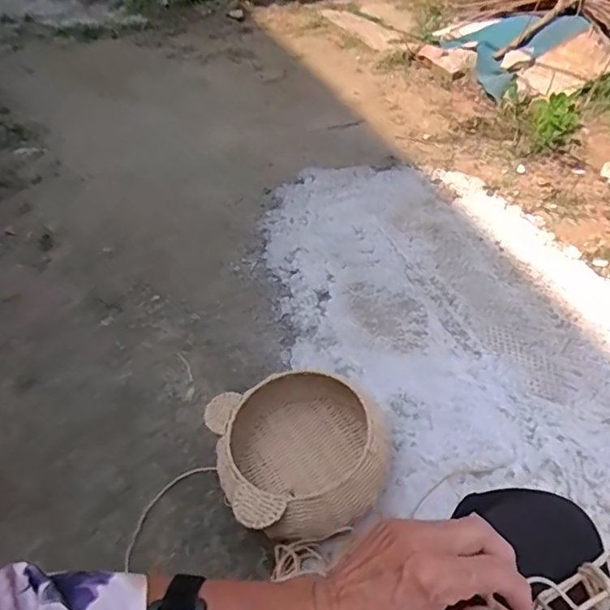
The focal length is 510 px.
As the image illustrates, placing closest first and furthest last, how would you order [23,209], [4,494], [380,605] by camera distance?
1. [380,605]
2. [4,494]
3. [23,209]

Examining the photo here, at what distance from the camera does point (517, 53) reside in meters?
2.33

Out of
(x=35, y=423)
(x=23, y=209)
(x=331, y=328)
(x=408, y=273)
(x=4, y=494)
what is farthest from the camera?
(x=23, y=209)

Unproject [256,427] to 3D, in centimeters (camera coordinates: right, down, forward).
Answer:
(-9.7, 24.7, 102.3)

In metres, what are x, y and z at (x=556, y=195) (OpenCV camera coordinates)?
(0.827, -0.359, 1.676)

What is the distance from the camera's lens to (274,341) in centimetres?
121.3

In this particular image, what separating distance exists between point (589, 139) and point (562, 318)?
41.81 inches

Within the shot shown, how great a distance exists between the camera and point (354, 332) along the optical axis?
4.027 feet

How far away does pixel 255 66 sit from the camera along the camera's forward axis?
2546 millimetres

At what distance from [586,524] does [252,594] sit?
30.8cm

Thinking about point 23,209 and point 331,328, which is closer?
point 331,328

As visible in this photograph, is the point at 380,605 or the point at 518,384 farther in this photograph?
the point at 518,384

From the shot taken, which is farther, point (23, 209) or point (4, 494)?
point (23, 209)

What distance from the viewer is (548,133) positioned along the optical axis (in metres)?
1.88

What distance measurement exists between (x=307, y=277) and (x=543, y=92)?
1.55 meters

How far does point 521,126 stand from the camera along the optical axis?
2.01 m

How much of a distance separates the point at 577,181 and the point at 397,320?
969mm

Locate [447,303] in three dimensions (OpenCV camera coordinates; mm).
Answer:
(362, -3, 1293)

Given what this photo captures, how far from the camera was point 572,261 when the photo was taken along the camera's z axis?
4.684 feet

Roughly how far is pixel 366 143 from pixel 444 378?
1143 millimetres

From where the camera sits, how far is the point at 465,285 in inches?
52.76

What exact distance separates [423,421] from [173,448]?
50.2cm

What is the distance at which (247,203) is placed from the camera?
1702mm
